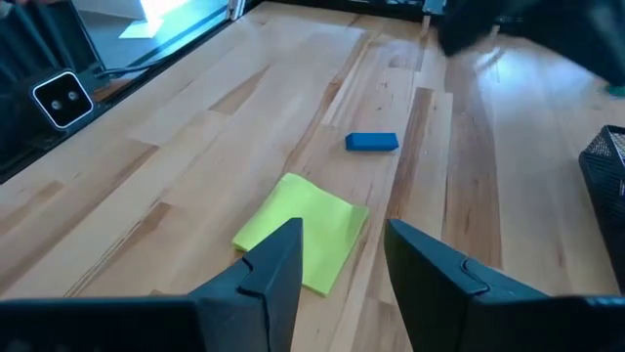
the depth at pixel 274,190? No need to be exact.
Maybe 25 cm.
Camera-to-pixel 260,51 range? No need to be exact.
Roughly 44 cm.
Please determine whether pixel 281,203 is closer to the camera than pixel 251,277.
No.
Find the distance between pixel 132,20 and the camera. No need to be exact.
The depth is 255 cm.
Give me the range from the camera to pixel 242,112. No need to be exact.
Looks like 34 cm.
How far away does pixel 586,165 sit from the point where this was shot? No need to be exact.
Roughly 28 cm from the viewpoint.
